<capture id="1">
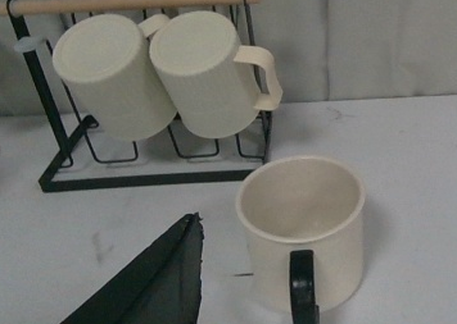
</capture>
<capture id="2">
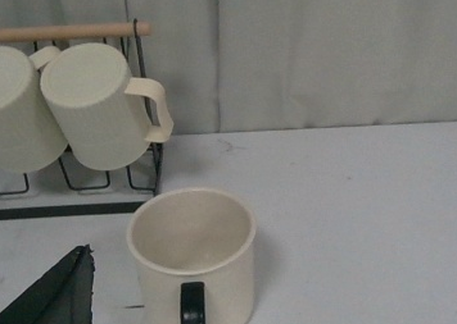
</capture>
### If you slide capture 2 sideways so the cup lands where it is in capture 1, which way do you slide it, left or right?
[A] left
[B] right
B

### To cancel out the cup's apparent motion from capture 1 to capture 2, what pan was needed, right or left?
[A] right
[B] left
B

